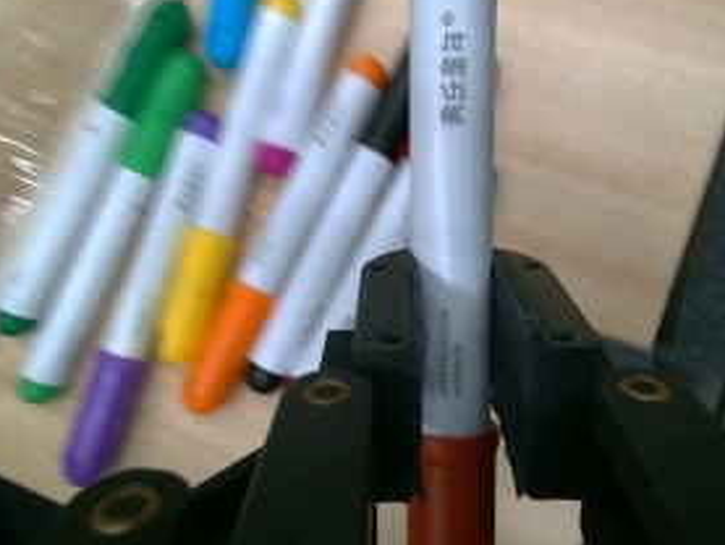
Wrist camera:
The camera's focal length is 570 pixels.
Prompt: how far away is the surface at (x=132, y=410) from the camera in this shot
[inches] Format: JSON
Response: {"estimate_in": 8.2}

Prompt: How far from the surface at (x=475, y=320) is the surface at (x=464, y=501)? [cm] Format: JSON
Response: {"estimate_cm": 3.4}

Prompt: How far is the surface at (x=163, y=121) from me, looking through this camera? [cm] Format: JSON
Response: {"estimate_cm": 20.1}

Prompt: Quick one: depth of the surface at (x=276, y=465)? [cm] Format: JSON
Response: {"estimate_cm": 6.2}

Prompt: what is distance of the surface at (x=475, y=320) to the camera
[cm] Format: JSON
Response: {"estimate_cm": 10.4}

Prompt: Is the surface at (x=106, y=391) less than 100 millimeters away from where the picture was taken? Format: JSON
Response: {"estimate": false}

